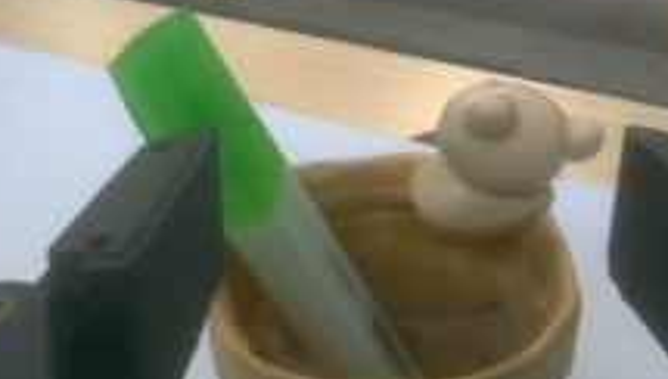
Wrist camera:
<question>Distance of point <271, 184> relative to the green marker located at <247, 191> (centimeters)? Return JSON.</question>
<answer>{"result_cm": 0.8}</answer>
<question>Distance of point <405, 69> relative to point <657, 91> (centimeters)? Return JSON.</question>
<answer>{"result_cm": 134.2}</answer>
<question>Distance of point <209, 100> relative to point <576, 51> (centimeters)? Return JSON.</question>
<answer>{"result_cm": 164.6}</answer>
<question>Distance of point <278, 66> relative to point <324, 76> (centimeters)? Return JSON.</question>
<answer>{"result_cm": 2.7}</answer>
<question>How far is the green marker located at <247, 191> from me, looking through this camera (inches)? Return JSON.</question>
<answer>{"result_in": 5.3}</answer>
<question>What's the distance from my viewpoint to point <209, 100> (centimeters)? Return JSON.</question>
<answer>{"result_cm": 13.0}</answer>
